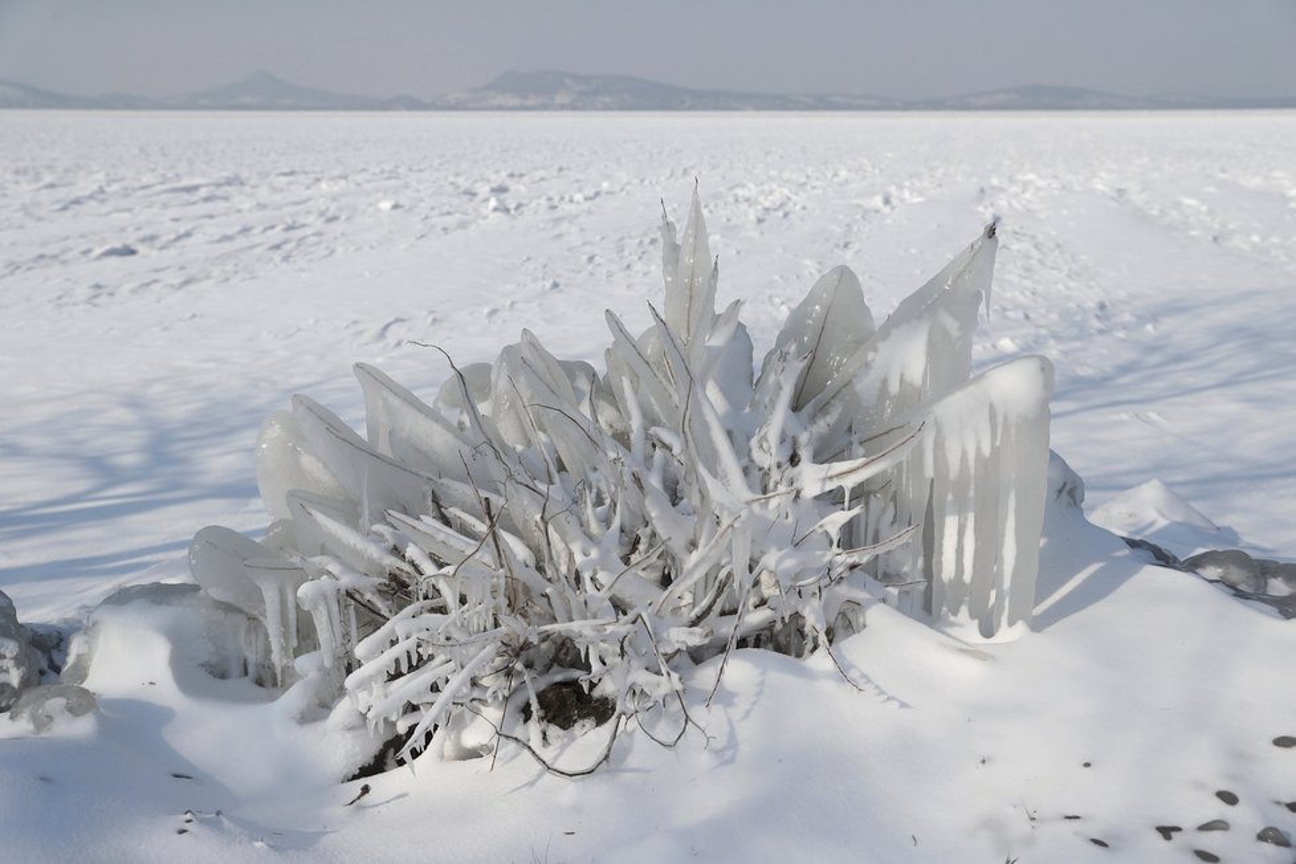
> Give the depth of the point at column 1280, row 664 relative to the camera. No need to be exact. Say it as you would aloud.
Two hundred ninety-five centimetres.
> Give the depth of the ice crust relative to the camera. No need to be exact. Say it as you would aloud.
Three hundred three centimetres.
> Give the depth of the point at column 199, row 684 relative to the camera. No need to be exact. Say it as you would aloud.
Three hundred eighteen centimetres.
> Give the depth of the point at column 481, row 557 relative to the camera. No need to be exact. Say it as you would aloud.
Two hundred ninety-nine centimetres.
